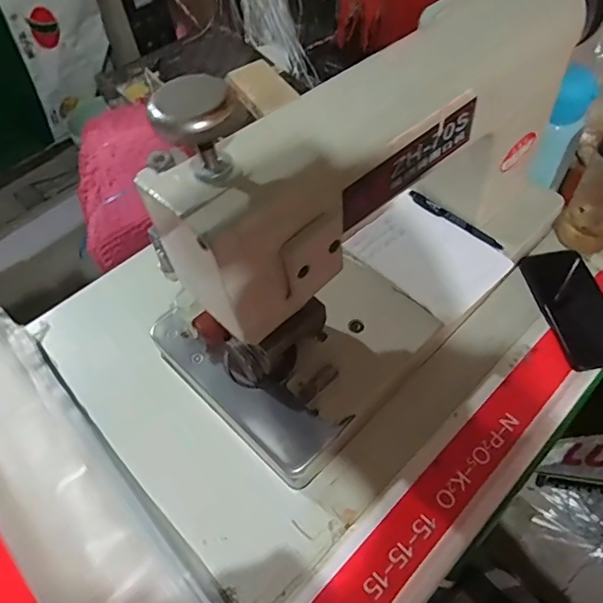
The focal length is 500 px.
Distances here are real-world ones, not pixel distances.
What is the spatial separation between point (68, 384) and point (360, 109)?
434 mm

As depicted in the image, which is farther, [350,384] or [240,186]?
[350,384]

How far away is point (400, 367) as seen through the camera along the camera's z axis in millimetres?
514

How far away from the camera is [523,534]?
1.038 m

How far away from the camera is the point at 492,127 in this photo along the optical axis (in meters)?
0.624

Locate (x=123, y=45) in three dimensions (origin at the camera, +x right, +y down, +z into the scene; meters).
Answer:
(-0.508, -0.740, 1.541)

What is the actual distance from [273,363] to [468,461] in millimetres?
223

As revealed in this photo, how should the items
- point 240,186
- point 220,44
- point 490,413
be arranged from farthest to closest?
point 220,44 > point 490,413 > point 240,186

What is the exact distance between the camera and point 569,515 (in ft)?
3.436

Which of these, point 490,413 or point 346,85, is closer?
point 346,85

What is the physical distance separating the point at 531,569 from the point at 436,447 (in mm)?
716

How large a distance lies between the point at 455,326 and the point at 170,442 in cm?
32.9

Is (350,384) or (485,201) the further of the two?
(485,201)

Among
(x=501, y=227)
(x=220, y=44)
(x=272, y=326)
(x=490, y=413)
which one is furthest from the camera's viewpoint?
(x=220, y=44)

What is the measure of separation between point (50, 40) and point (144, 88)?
0.261m

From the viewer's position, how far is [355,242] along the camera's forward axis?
0.602 metres

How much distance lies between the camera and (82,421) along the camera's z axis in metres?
0.549

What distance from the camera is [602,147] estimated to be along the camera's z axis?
0.527 meters

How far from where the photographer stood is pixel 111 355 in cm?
61.5

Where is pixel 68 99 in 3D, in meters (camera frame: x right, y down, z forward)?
(-0.680, -0.593, 1.575)

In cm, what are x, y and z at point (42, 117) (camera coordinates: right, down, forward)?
(-75.1, -53.4, 156.8)

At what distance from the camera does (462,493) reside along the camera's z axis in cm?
48.0

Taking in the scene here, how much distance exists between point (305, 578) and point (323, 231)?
0.317 m
